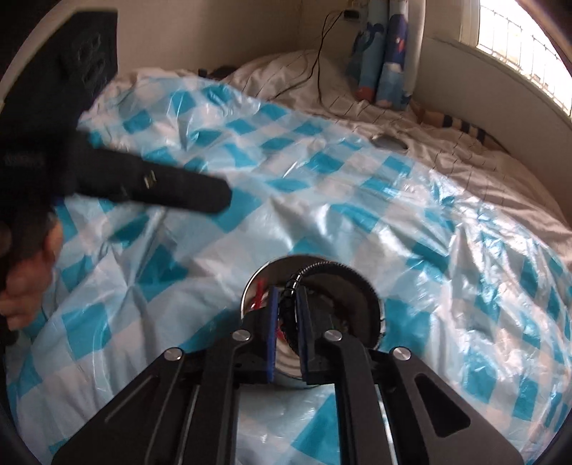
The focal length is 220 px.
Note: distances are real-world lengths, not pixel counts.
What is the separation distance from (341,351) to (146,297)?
190 millimetres

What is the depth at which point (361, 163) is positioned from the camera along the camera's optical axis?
0.383 meters

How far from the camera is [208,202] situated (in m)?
0.091

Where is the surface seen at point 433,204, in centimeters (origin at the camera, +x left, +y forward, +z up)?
(-26.4, 32.9, 6.3)

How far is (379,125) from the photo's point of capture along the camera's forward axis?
556 millimetres

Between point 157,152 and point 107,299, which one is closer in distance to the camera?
point 107,299

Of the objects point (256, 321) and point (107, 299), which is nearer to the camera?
point (256, 321)

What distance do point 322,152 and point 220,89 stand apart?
29.4cm

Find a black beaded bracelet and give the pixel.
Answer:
[291, 286]

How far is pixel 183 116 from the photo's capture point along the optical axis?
359mm

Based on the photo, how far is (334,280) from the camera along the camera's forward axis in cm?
16.1

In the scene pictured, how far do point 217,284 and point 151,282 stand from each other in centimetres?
8.2

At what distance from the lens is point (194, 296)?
6.94 inches

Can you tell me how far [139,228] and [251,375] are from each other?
245 mm

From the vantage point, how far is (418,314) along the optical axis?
176 mm

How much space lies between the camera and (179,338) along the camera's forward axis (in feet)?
0.491

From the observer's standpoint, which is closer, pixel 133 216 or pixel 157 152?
pixel 133 216

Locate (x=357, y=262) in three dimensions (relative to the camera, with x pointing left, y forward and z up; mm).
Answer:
(-75, 227, -24)
